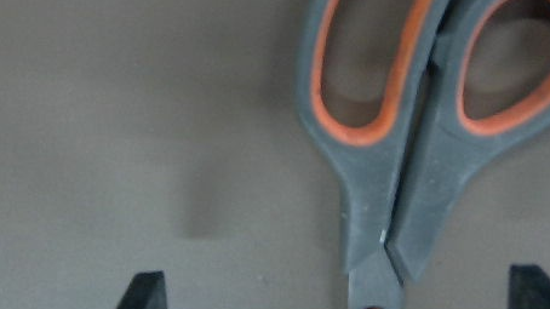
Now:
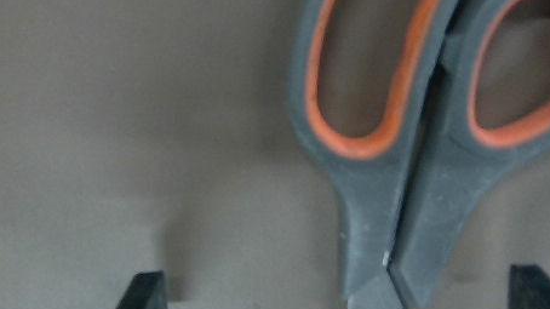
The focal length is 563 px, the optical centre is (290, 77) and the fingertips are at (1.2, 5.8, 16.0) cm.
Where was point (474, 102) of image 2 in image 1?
[462, 95]
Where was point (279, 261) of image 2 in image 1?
[285, 239]
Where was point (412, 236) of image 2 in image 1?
[407, 216]
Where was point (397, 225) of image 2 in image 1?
[394, 206]
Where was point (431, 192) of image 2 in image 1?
[424, 176]
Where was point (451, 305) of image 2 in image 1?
[443, 279]
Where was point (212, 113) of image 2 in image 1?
[226, 103]
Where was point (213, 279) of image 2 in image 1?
[224, 254]
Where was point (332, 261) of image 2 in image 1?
[335, 239]
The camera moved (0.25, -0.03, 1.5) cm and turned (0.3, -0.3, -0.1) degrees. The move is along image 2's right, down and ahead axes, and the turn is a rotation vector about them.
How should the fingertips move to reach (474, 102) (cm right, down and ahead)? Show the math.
Same point in image 1: (462, 95)
Lens distortion: small
Without the rotation = (462, 95) rotated by (-0.3, 0.3, 0.1) degrees = (465, 98)
Shift in x = 465 - 474 = -9 px, too small to triangulate
Estimated depth ≈ 14.4 cm
Right of the camera = (x - centre x) * depth / focal length = (474 - 290) * 14.4 / 563 = 4.7 cm
Down from the camera = (y - centre y) * depth / focal length = (102 - 77) * 14.4 / 563 = 0.6 cm
From the fingertips = (right, down, depth) - fingertips = (4.7, 0.6, 14.4) - (1.2, 5.8, 16.0) = (3.5, -5.2, -1.6) cm
Would closing now pinch that exact spot? no
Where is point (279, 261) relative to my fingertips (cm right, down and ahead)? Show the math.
Same point in image 1: (285, 239)
Lens distortion: small
Without the rotation = (285, 239) rotated by (-0.3, 0.3, 0.1) degrees = (288, 242)
Shift in y = 242 - 261 = -19 px
Pixels from centre = 242 - 77 = 165 px
Depth = (focal length * move down - pixels from centre * move ahead) / shift = (563 * (-0.03) - 165 * 1.5) / (-19) = (-16.89 - 247.5) / (-19) = -264.39 / (-19) = 13.9 cm
Right of the camera = (x - centre x) * depth / focal length = (279 - 290) * 13.9 / 563 = -0.3 cm
Down from the camera = (y - centre y) * depth / focal length = (261 - 77) * 13.9 / 563 = 4.5 cm
From the fingertips = (right, down, depth) - fingertips = (-0.3, 4.5, 13.9) - (1.2, 5.8, 16.0) = (-1.5, -1.3, -2.1) cm
Would closing now pinch that exact spot? maybe
